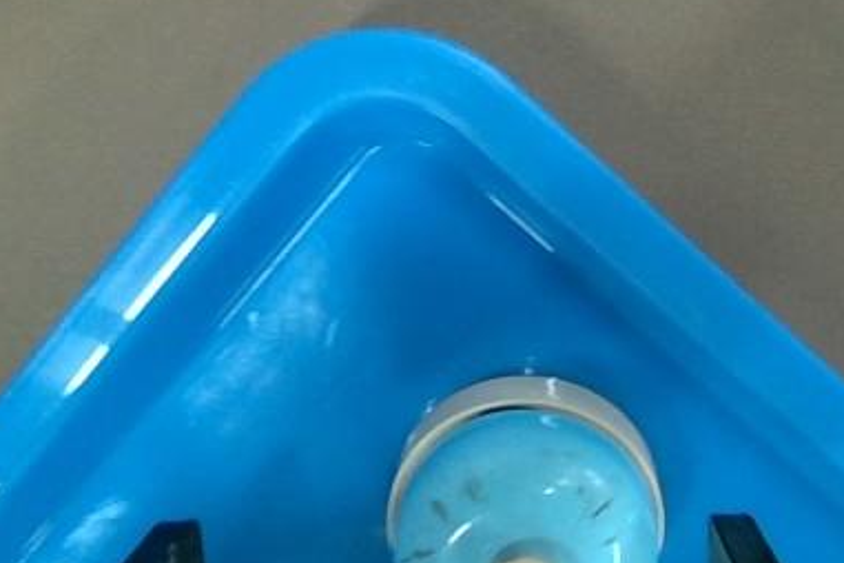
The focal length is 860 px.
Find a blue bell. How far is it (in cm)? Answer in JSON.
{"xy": [528, 517], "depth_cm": 16.8}
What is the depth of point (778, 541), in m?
0.209
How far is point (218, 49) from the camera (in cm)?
19.1
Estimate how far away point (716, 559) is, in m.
0.141
